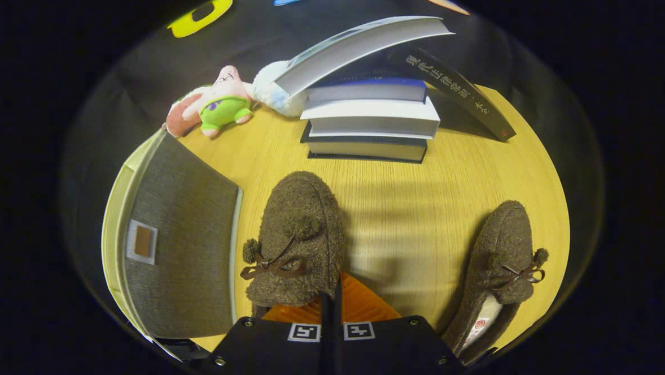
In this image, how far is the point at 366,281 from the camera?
0.575 ft

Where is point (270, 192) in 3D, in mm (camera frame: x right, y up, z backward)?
(-92, -8, -264)

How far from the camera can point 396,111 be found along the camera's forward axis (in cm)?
19.5

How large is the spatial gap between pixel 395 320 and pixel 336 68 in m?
0.250

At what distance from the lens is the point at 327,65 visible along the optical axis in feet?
0.540

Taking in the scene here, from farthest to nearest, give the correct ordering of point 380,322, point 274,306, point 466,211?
point 466,211 > point 274,306 > point 380,322

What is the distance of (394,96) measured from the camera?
0.652 ft

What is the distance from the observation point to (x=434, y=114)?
7.26 inches

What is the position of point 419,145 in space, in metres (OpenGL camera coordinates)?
(0.109, 0.063, -0.212)

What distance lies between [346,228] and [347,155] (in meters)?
0.122

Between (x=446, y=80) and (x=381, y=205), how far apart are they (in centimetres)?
21.2

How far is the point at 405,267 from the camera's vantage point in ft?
0.573

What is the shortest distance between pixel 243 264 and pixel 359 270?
15.6 centimetres

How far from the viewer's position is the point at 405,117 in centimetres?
19.0

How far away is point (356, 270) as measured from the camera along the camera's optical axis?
184 millimetres

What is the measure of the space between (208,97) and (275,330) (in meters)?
0.499

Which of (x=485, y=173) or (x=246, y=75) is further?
(x=246, y=75)

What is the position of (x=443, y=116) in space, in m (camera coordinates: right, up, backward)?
(0.208, 0.158, -0.282)

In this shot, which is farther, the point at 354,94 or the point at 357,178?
the point at 357,178

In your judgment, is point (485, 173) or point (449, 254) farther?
point (485, 173)

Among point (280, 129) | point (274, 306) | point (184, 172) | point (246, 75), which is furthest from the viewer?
point (246, 75)

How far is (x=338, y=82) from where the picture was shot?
199 millimetres

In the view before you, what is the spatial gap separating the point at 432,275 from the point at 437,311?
2.09 inches
